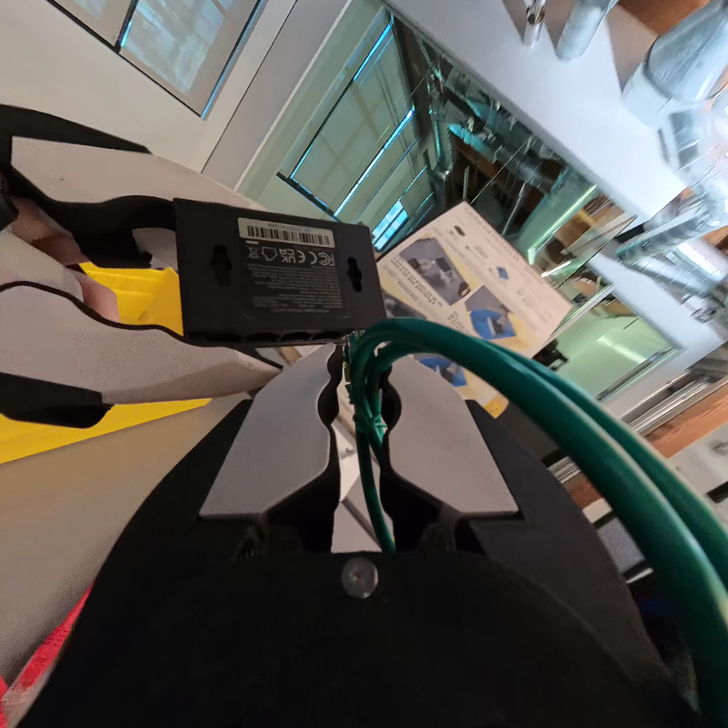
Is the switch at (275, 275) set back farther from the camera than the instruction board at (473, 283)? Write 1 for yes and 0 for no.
0
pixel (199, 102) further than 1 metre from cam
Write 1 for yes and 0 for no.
1
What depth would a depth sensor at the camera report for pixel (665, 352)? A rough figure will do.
The estimated depth of pixel (665, 352) from the camera is 3.4 metres.
